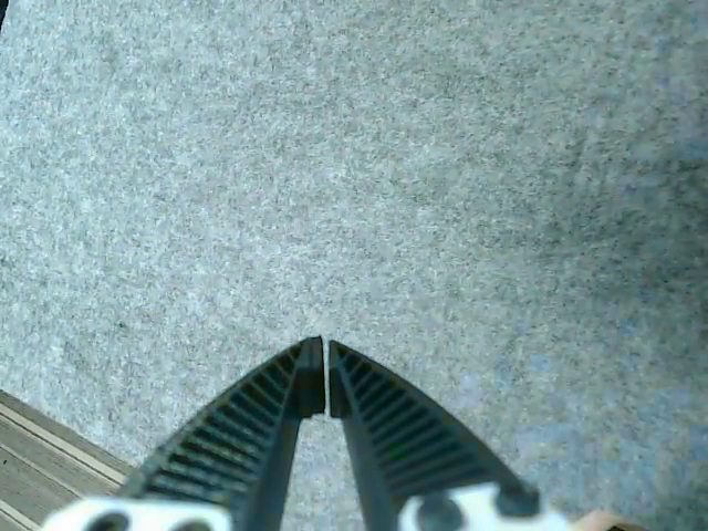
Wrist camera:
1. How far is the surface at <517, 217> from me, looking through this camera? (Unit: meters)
~0.231 m
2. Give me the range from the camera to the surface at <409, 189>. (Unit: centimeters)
~24.7 cm
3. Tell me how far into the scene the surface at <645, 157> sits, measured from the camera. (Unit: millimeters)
~214 mm
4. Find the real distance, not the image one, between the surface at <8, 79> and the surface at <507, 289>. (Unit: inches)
~13.9 in
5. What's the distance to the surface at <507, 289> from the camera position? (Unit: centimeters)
~23.2 cm
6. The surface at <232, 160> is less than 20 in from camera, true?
Yes
